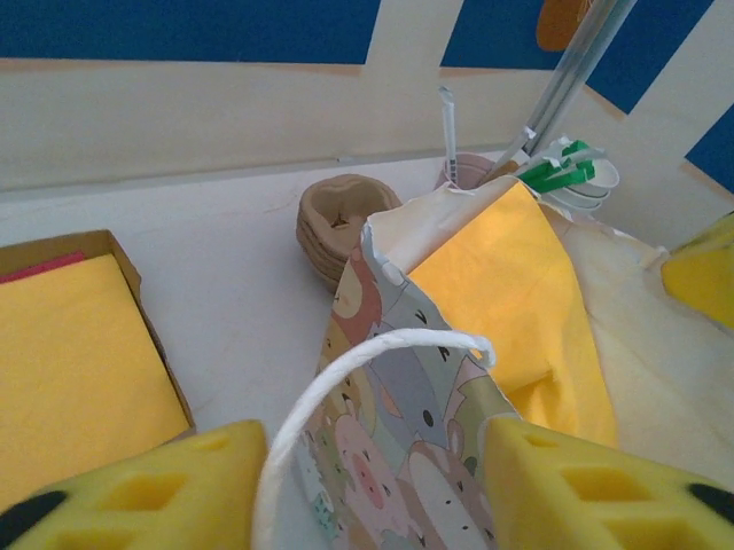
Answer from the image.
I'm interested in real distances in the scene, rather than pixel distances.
Distance between the point at (99, 205) and the point at (562, 370) please 485 mm.
Distance between the point at (139, 156) and the point at (236, 445) please 544 mm.
Distance between the point at (426, 466) and the point at (326, 141) please 550 mm.
From this vantage point, how far off is the point at (139, 156)? 532 mm.
how far past the point at (426, 466) is the point at (274, 50), depth-wise 340 mm.
Of the point at (326, 141) and the point at (562, 370), which sits deeper in the scene? The point at (326, 141).
Tell me the distance between the camera and the point at (99, 205). 483 mm.
The point at (236, 445) is how far from the camera? 79 mm.
